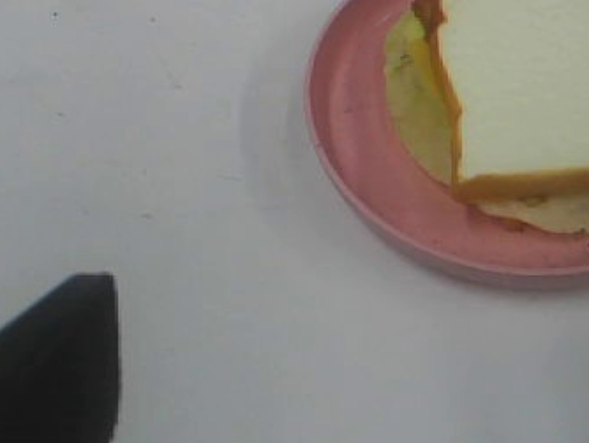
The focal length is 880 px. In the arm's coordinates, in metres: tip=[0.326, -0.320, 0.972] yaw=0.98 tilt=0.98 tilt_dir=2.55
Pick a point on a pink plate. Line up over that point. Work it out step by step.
Pink plate: pixel (410, 209)
Where the gripper would land: below the picture
Error right in the picture ≈ 0.024 m
Error up in the picture ≈ 0.155 m
Picture right, in the arm's axes = (cos(yaw), sin(yaw)) = (cos(0.98), sin(0.98)) = (0.557, 0.830)
Picture up, in the arm's axes = (-sin(yaw), cos(yaw)) = (-0.830, 0.557)
Move = error right · picture right + error up · picture up = 0.024 · (0.557, 0.830) + 0.155 · (-0.830, 0.557) = (-0.115, 0.106) m
Goal = tip + move = (0.326, -0.320) + (-0.115, 0.106) = (0.211, -0.214) m
Distance to move = √((-0.115)² + 0.106²) = 0.156 m
Lined up before moving (within 0.02 m)? 0.156 ≥ 0.02, so no
